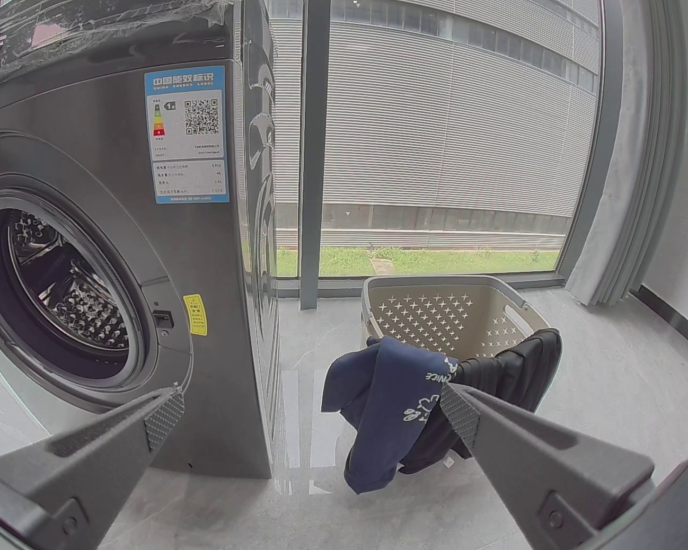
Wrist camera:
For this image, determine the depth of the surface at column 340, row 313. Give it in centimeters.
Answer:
107.1
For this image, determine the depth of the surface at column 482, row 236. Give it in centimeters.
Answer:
124.2
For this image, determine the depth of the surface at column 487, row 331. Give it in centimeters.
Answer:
69.6
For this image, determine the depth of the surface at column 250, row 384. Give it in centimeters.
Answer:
32.8
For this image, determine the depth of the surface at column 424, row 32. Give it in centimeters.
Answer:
73.0
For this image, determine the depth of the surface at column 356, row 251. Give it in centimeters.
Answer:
115.7
